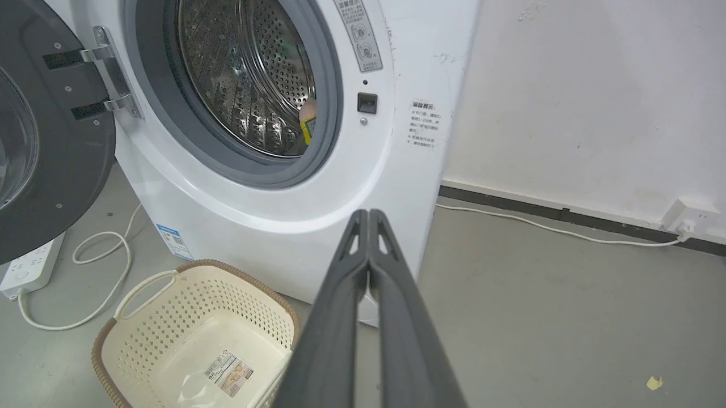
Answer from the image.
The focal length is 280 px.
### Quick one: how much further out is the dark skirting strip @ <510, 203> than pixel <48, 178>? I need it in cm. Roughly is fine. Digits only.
48

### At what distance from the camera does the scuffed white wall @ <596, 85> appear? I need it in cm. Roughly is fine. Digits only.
64

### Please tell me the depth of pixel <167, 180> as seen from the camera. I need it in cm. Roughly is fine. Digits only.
51

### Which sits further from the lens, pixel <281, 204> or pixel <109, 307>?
pixel <109, 307>

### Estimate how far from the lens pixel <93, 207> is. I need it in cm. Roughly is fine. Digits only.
92

